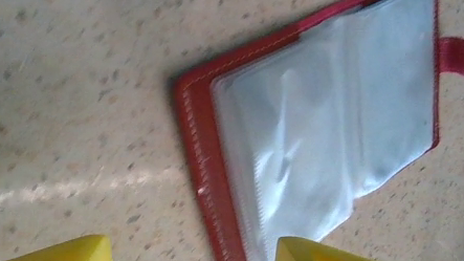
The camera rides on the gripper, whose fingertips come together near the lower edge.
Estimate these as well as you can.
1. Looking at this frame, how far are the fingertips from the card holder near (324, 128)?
4.0 inches.
